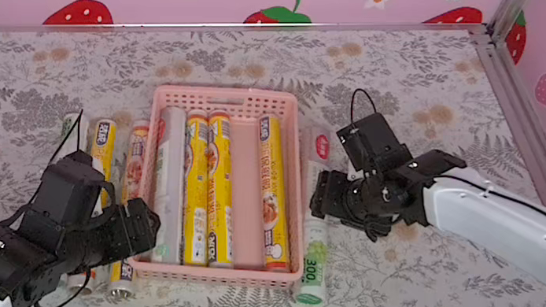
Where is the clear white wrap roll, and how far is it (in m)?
(172, 125), 1.035 m
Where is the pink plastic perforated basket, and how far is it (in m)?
(147, 273), 0.868 m
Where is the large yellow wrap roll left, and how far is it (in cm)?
(123, 275), 86.2 cm
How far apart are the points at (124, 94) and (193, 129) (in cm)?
18.0
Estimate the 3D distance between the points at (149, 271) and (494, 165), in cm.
64.0
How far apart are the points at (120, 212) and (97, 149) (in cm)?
31.5
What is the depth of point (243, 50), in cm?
120.6
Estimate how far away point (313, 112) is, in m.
1.10
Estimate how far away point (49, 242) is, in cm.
60.0
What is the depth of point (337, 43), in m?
1.22
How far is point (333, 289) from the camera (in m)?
0.89
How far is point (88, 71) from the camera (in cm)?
116.6
